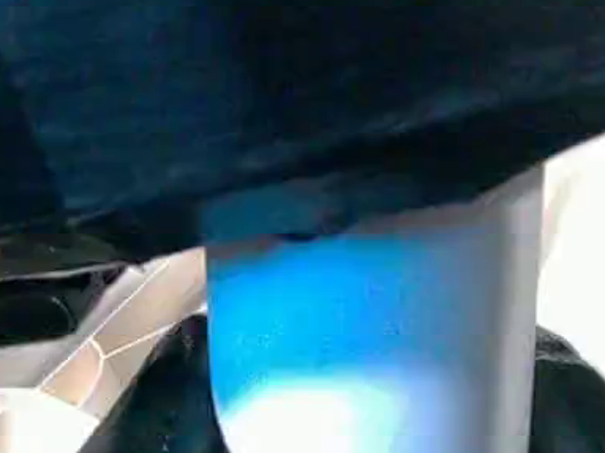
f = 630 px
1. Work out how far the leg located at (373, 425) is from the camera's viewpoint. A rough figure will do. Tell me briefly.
About 70 millimeters.
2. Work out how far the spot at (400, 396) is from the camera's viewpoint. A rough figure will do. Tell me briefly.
About 69 millimeters.
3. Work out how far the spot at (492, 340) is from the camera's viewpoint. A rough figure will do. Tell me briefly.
About 72 millimeters.
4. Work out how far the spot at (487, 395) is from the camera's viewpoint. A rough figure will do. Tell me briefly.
About 72 millimeters.
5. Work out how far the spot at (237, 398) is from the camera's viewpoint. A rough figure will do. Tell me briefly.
About 75 millimeters.
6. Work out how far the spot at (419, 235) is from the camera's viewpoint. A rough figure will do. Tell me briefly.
About 67 millimeters.
